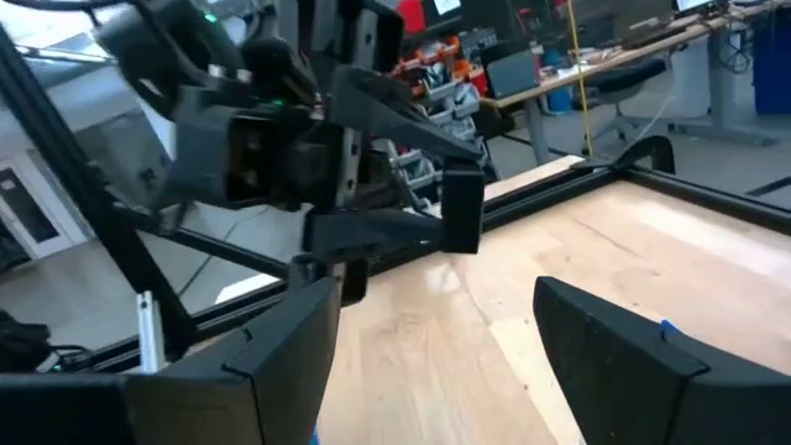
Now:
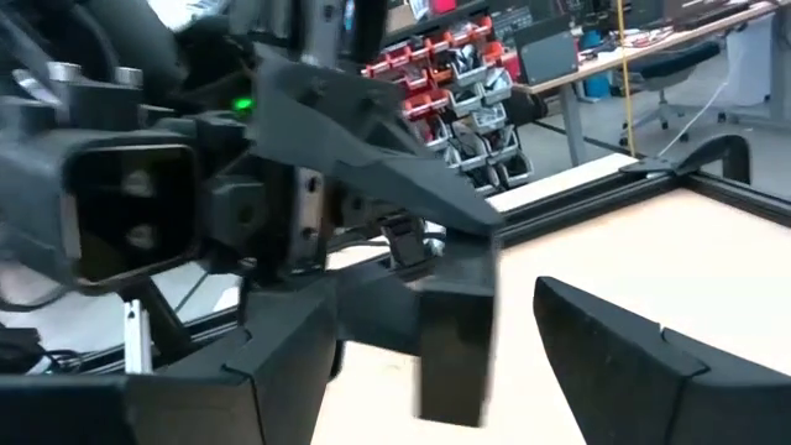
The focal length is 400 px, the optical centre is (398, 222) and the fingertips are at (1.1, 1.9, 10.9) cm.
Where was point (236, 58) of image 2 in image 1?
[280, 69]
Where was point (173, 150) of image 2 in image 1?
[271, 122]
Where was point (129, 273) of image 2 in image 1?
[245, 201]
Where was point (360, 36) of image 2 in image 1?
[381, 55]
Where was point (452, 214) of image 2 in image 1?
[453, 148]
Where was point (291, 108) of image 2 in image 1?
[354, 92]
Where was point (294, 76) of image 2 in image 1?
[355, 74]
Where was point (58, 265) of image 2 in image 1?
[214, 189]
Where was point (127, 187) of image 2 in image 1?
[249, 144]
